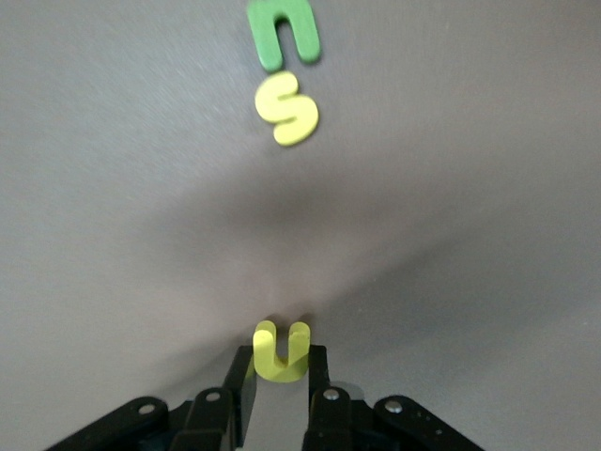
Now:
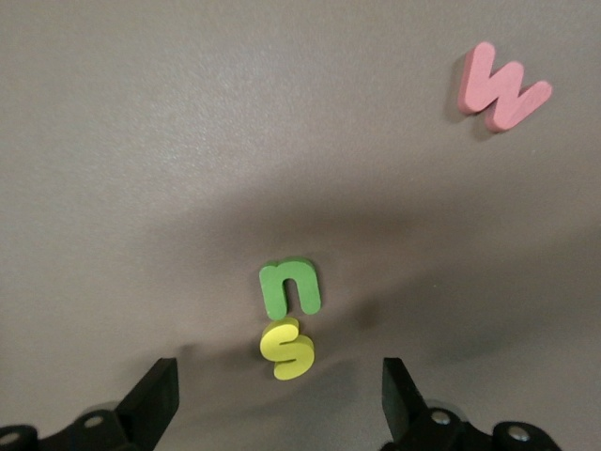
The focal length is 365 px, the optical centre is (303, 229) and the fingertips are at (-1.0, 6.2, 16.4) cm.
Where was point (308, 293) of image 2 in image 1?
[304, 29]
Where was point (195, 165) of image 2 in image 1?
out of view
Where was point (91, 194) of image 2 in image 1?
out of view
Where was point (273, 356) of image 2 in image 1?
[272, 115]
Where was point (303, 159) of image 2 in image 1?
out of view
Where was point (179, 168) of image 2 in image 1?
out of view
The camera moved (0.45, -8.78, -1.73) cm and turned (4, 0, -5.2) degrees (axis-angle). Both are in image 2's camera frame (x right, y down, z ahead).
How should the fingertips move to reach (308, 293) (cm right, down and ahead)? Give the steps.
Match in image 1: (304, 29)
Lens distortion: small
Without the rotation = (304, 29) rotated by (-4, 0, 5.2) degrees = (320, 62)
Shift in y = 62 - 293 = -231 px
Pixels from centre = 62 - 229 = -167 px
Depth = (focal length * move down - pixels from centre * move ahead) / shift = (365 * (-8.78) - (-167) * (-1.73)) / (-231) = (-3204.7 - 288.91) / (-231) = -3493.61 / (-231) = 15.1 cm
Right of the camera = (x - centre x) * depth / focal length = (308 - 303) * 15.1 / 365 = 0.2 cm
Down from the camera = (y - centre y) * depth / focal length = (293 - 229) * 15.1 / 365 = 2.6 cm
From the fingertips = (right, down, depth) - fingertips = (0.2, 2.6, 15.1) - (-1.0, 6.2, 16.4) = (1.2, -3.6, -1.3) cm
If I closed now, would that point be between the fingertips? no
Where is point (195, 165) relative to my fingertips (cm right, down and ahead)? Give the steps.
Match in image 1: out of view, so can't triangulate
Estimated depth: about 14.8 cm
Right of the camera = (x - centre x) * depth / focal length = (195 - 303) * 14.8 / 365 = -4.4 cm
Down from the camera = (y - centre y) * depth / focal length = (165 - 229) * 14.8 / 365 = -2.6 cm
From the fingertips = (right, down, depth) - fingertips = (-4.4, -2.6, 14.8) - (-1.0, 6.2, 16.4) = (-3.4, -8.8, -1.6) cm
If I closed now, would that point be between the fingertips? no
